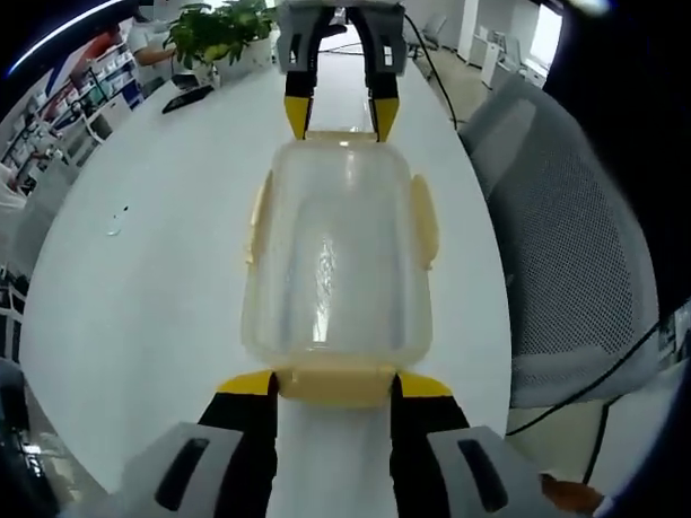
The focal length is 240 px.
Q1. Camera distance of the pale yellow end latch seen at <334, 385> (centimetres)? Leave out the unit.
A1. 10.8

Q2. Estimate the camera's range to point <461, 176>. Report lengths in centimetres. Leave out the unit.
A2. 30.5

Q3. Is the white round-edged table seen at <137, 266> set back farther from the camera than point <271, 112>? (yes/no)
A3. No.

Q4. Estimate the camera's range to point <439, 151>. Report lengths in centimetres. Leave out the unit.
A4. 32.9

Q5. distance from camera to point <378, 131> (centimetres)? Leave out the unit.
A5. 18.0

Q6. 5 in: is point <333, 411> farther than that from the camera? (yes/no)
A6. Yes.

